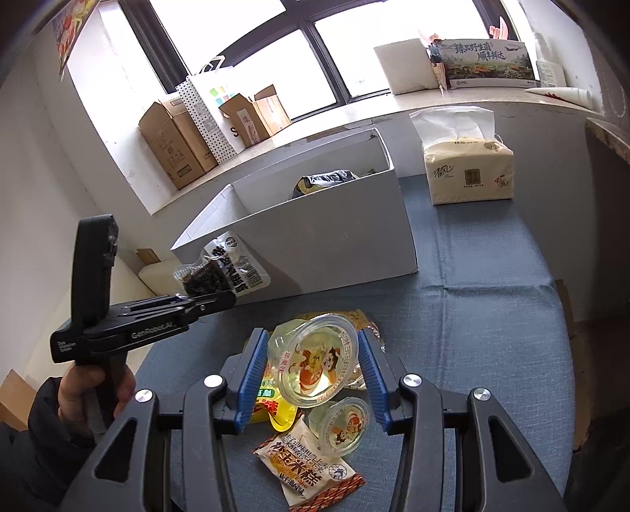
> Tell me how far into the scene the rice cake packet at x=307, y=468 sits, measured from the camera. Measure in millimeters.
about 131 millimeters
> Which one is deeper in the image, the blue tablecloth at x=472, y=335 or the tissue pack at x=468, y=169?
the tissue pack
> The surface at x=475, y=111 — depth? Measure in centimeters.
about 21.3 centimeters
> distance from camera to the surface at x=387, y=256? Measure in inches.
about 9.3 inches
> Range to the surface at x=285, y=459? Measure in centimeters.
about 14.1 centimeters
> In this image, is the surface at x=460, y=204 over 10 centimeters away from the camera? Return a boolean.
true
